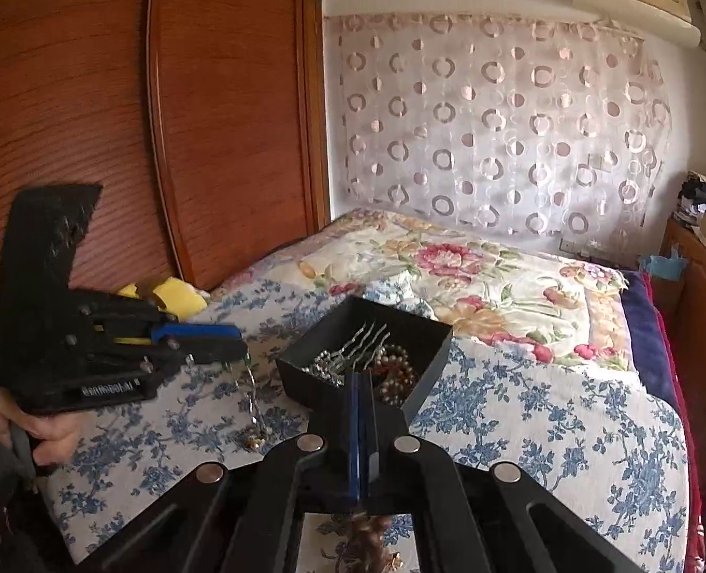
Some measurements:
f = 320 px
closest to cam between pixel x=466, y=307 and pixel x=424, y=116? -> pixel x=466, y=307
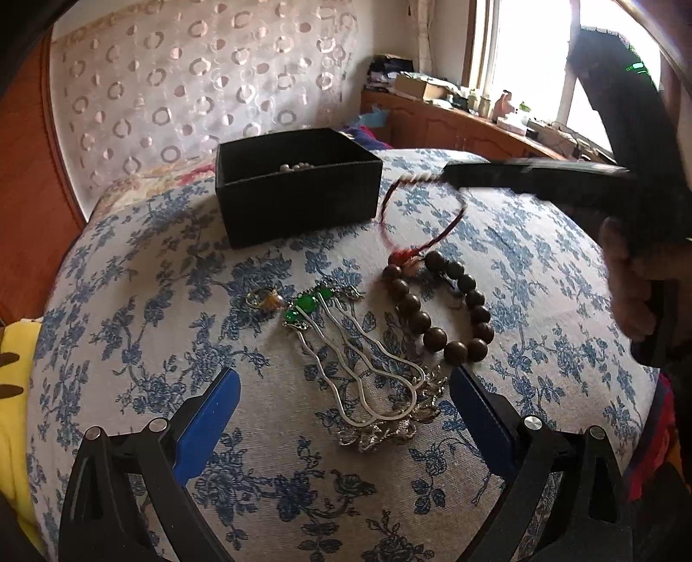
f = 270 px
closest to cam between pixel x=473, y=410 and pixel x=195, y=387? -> pixel x=473, y=410
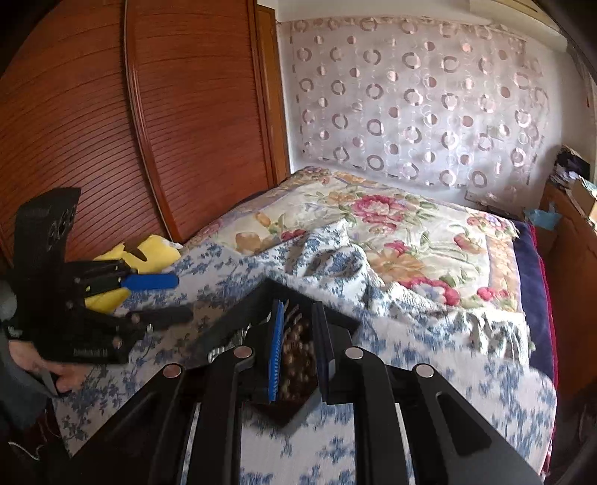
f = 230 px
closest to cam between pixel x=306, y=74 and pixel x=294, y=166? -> pixel x=306, y=74
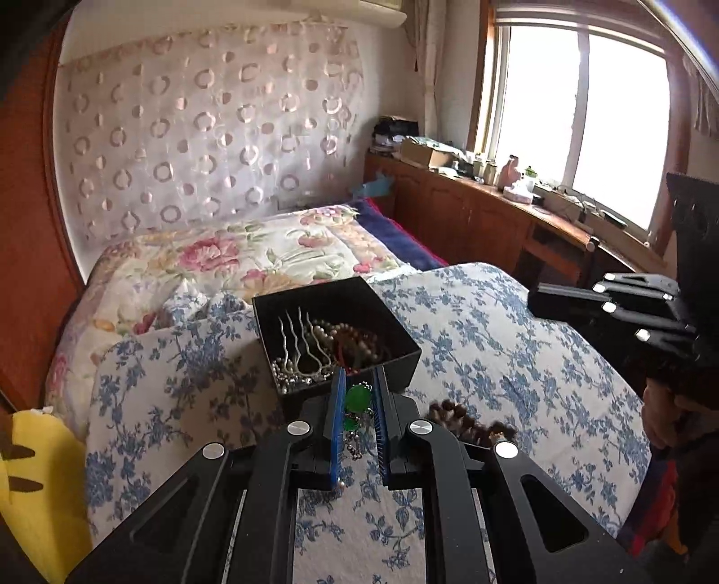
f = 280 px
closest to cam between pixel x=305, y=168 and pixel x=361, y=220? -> pixel x=361, y=220
